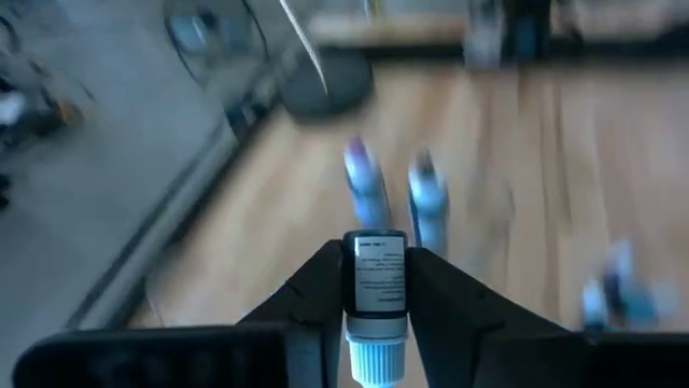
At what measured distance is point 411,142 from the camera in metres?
0.46

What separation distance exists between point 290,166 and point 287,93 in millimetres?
137

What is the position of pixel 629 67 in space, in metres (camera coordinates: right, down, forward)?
(0.375, -0.173, 0.458)

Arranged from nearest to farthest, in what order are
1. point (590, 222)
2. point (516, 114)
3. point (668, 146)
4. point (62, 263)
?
1. point (590, 222)
2. point (668, 146)
3. point (516, 114)
4. point (62, 263)

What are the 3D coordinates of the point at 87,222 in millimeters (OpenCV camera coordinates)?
(-1354, 129, 1797)

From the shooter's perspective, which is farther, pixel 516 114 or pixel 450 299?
pixel 516 114

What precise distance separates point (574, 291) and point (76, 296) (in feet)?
6.21

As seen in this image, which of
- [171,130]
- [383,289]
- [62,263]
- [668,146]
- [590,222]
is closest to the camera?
[383,289]

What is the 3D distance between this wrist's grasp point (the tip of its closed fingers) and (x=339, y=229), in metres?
0.28

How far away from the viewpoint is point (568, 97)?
0.45m

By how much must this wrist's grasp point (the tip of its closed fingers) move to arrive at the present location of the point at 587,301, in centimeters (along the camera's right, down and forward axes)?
(18.6, 6.5, 17.2)

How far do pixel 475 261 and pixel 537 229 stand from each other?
0.07 meters

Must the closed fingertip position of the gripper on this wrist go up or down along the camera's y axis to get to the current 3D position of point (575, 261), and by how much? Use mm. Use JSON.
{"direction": "down", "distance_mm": 39}

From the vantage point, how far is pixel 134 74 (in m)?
2.54

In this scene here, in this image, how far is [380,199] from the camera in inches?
13.32

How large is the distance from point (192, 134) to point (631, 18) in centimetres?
205.1

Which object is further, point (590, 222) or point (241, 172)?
point (241, 172)

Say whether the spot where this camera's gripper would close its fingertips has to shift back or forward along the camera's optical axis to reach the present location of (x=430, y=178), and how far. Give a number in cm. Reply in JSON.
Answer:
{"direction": "forward", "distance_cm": 17.0}

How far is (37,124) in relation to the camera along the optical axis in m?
2.04

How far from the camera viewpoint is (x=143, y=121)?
226.8cm

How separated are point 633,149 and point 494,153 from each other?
0.14 m

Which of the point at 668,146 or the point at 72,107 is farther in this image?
the point at 72,107

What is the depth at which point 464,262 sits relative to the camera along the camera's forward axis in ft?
1.10

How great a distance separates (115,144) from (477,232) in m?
2.44

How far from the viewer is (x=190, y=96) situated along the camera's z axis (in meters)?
2.35

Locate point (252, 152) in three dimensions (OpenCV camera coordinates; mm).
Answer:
(-139, -66, 510)

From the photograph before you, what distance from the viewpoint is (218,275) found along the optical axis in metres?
0.38
